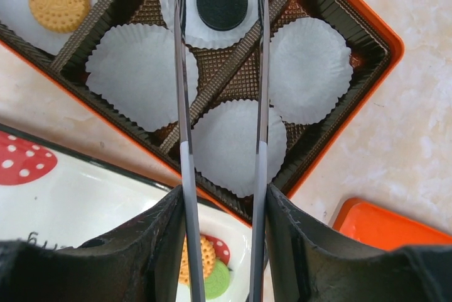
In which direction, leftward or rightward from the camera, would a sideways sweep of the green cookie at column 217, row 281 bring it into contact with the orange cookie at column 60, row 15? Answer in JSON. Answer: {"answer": "leftward"}
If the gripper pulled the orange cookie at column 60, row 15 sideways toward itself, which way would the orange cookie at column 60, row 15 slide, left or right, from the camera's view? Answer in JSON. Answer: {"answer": "right"}
